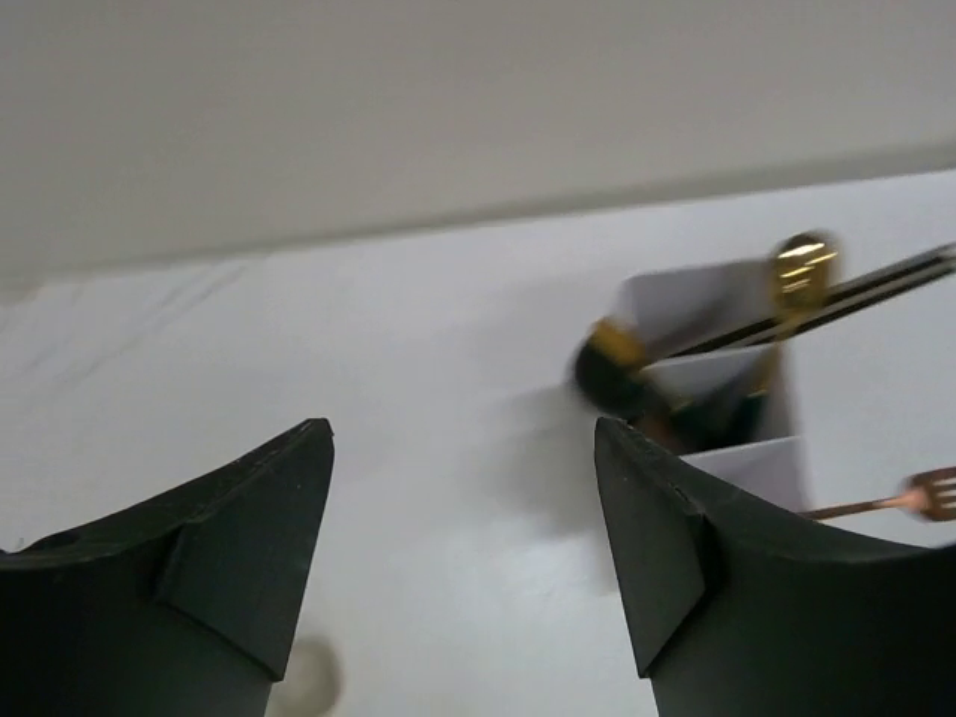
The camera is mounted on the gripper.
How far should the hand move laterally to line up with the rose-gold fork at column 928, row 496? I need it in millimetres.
Right 243 millimetres

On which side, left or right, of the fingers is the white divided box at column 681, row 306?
Right

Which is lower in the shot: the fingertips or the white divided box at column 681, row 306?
The fingertips

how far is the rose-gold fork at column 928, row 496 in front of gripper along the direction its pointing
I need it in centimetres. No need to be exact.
Approximately 6 centimetres

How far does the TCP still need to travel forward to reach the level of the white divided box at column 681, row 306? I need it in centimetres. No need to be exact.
Approximately 17 centimetres

